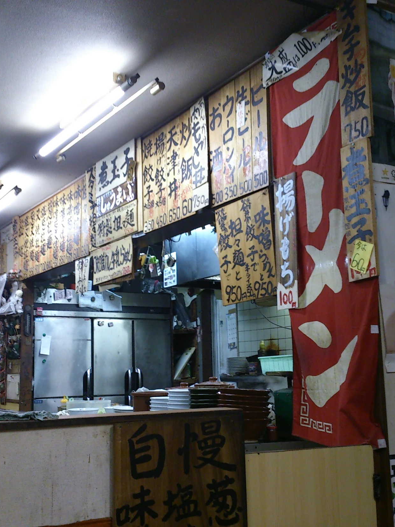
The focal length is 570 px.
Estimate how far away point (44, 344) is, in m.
7.312
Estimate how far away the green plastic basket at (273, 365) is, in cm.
528.5
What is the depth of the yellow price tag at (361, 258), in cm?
288.5
